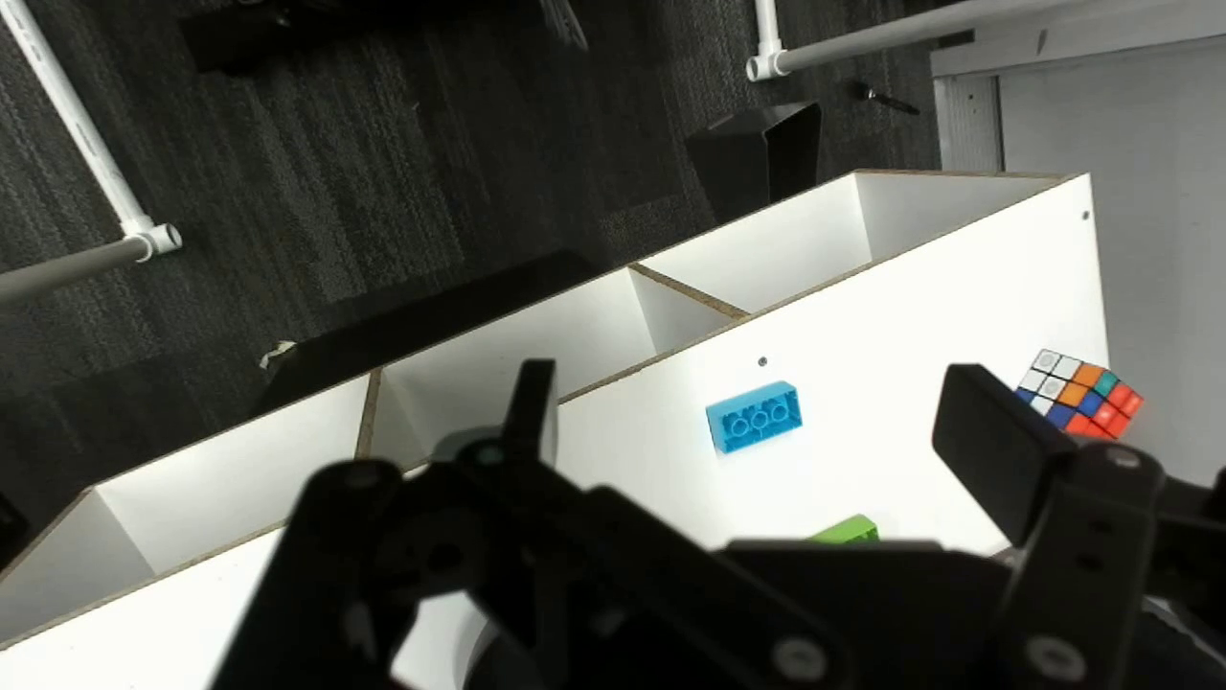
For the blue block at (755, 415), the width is 0.037 m.
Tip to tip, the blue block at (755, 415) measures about 0.071 m.
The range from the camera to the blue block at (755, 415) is 0.515 m.
